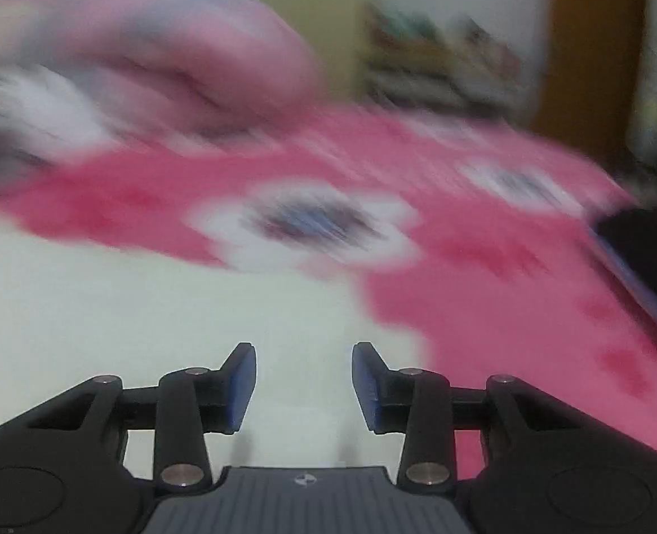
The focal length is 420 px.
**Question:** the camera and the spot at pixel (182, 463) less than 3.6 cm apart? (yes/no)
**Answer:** No.

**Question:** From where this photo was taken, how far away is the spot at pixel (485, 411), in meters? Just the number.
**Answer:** 0.088

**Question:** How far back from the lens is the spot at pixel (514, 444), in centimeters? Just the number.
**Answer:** 6.5

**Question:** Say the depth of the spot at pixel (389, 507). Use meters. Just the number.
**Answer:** 0.052

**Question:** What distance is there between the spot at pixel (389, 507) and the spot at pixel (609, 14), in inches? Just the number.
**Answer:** 97.9

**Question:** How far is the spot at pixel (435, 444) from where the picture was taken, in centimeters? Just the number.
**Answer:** 6.9

